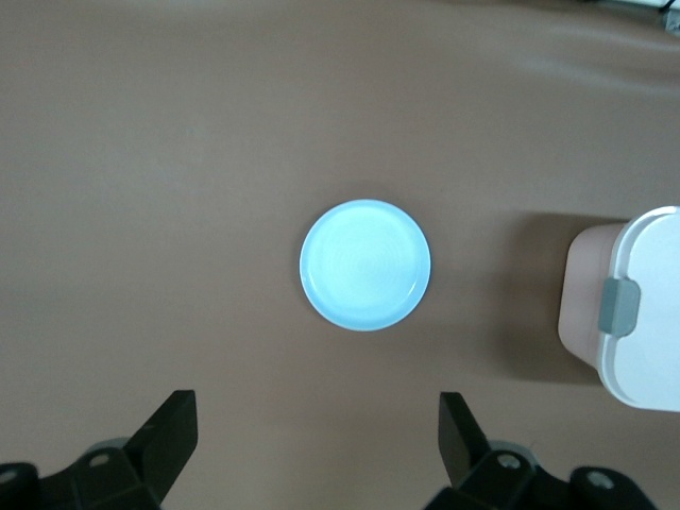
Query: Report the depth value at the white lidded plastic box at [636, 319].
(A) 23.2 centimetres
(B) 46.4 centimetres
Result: B
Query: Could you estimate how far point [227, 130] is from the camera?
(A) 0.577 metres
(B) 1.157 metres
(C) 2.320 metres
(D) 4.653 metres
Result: A
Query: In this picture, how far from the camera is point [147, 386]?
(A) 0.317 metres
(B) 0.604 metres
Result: B
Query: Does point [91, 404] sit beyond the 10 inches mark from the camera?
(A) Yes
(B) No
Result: A
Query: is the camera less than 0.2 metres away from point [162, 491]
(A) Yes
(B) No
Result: A
